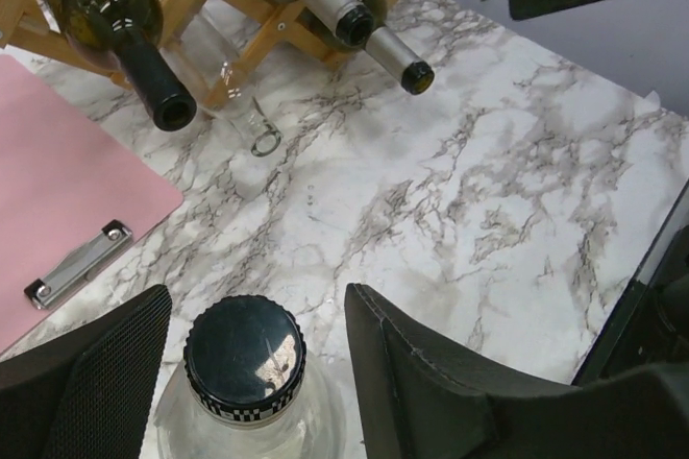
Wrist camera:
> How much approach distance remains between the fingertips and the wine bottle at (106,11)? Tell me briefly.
Approximately 23 cm.
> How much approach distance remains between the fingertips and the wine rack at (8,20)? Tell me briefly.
Approximately 23 cm.
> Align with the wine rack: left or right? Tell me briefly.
left
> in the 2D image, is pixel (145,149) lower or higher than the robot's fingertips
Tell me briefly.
Pixel (145,149) is higher in the 2D image.
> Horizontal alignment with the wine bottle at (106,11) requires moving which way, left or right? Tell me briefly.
Should be left.
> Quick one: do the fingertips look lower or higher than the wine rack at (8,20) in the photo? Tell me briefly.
In the photo, the fingertips appear lower than the wine rack at (8,20).
